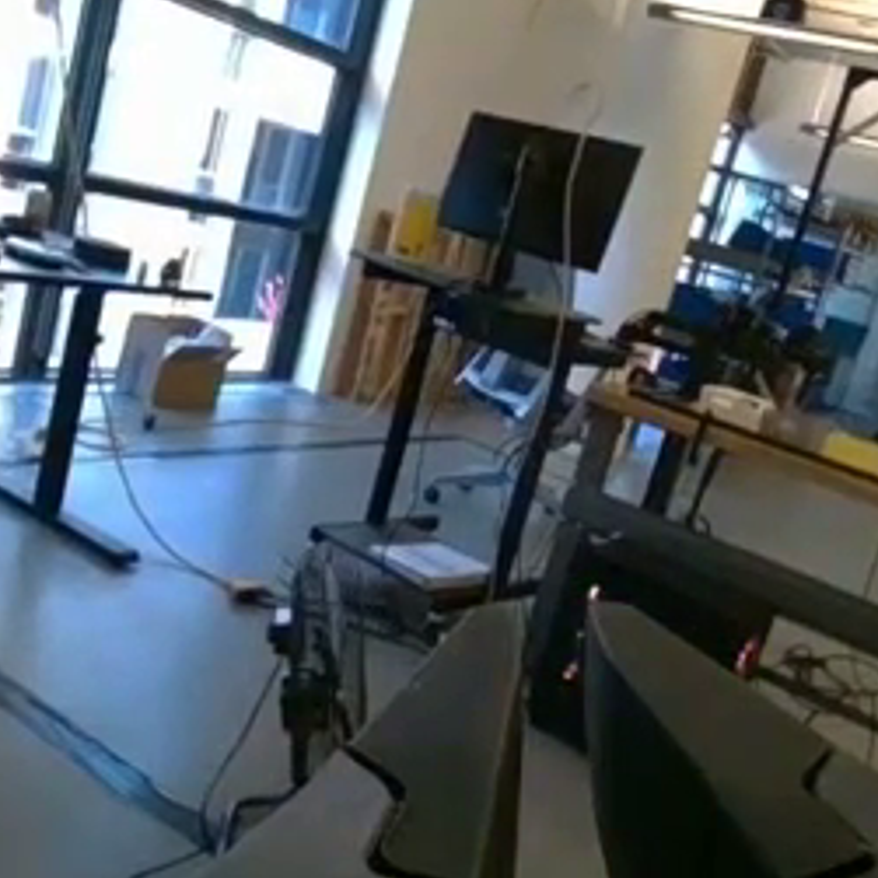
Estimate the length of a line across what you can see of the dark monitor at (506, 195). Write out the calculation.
Actual size ~ 50.3 cm
Opposite edges: (449, 176), (612, 230)
Size in the image = sqrt((612 - 449)**2 + (230 - 176)**2) = 172 px
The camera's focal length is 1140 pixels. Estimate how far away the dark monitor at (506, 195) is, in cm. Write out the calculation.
Distance from the camera = focal length * actual size / size in the image = 1140 * 50.3 / 172 = 333.4 cm
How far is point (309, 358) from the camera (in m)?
5.574
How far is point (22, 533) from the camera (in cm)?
315.0
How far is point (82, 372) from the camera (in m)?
3.167
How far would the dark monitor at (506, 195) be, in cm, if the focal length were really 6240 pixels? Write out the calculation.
Distance from the camera = focal length * actual size / size in the image = 6240 * 50.3 / 172 = 1824.8 cm
